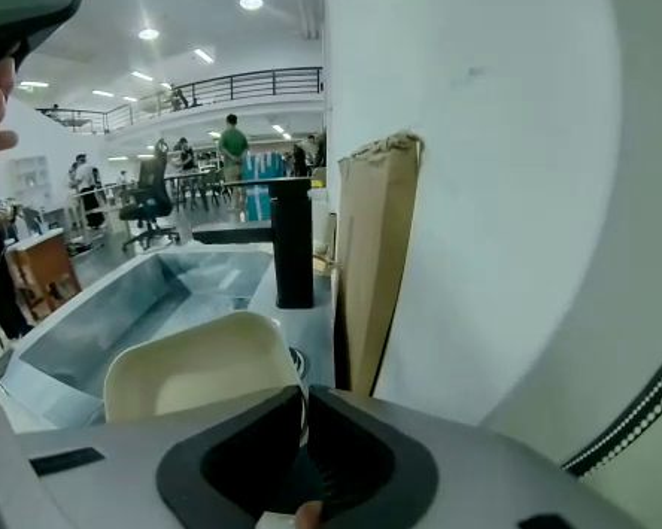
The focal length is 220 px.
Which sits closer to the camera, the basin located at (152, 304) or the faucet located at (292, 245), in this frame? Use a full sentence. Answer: Depth-wise, of the basin located at (152, 304) and the faucet located at (292, 245), the nearer is the faucet.
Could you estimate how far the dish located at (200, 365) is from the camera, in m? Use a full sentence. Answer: The distance between the lens and the dish located at (200, 365) is 0.113 meters.
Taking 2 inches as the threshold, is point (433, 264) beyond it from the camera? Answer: Yes.
